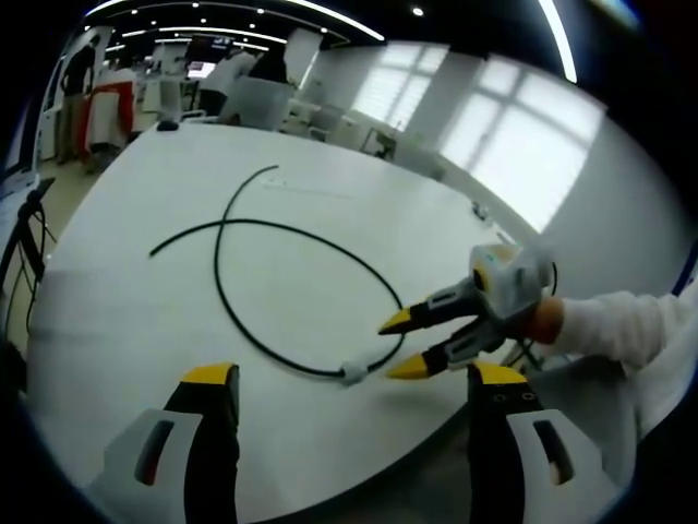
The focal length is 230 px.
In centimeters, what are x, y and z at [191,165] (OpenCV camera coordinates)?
(-40.5, -24.8, 44.1)

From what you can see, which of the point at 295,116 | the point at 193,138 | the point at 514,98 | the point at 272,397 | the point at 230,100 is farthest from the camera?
the point at 295,116

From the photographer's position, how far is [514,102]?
1593 millimetres

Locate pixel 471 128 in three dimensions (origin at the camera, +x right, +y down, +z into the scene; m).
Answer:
(1.401, -1.586, 2.106)

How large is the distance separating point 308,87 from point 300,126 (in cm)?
276.5

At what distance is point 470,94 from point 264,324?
3151 mm

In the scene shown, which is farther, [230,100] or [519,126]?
[519,126]

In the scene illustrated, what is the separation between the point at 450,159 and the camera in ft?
7.922

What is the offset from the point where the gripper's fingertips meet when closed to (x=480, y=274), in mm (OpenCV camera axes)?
(111, -49, 68)

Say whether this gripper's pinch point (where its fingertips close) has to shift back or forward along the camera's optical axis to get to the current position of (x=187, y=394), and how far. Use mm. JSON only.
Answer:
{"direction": "back", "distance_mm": 52}

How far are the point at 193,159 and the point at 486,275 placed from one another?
0.675 meters

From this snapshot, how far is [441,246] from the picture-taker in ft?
2.202

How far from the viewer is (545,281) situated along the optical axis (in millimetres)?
144

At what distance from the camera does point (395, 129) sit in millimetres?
2977

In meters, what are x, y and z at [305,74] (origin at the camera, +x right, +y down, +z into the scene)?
(-1.086, -4.443, 4.019)

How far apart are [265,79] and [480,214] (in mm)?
2367

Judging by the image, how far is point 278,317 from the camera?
0.894ft

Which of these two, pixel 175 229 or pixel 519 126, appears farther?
pixel 519 126

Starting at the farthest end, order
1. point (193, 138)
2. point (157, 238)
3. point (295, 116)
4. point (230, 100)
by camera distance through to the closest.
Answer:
point (295, 116) > point (230, 100) > point (193, 138) > point (157, 238)

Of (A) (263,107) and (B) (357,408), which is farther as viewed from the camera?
(A) (263,107)

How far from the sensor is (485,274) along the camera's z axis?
0.176m

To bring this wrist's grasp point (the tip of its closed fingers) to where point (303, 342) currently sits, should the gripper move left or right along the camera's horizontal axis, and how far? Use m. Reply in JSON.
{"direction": "left", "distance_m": 0.061}

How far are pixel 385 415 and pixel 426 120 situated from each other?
10.724ft

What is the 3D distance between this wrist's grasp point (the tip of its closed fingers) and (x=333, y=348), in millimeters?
166

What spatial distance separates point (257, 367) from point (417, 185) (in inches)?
48.39

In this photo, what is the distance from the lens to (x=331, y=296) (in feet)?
1.106

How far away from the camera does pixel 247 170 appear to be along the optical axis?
1.721ft
